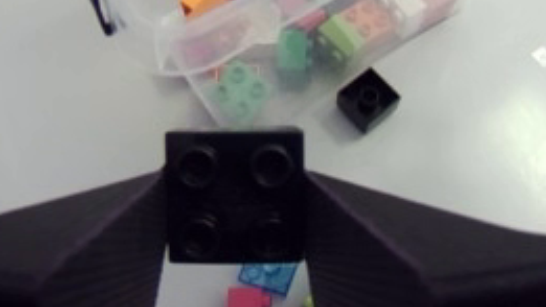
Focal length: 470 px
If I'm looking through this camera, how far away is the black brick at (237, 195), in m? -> about 0.106m
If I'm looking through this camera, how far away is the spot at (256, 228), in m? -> about 0.104m
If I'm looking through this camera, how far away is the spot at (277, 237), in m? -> about 0.107m
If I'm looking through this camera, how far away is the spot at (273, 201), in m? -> about 0.106m
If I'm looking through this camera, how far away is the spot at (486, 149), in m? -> about 0.319m
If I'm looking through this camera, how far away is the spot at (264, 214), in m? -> about 0.107m
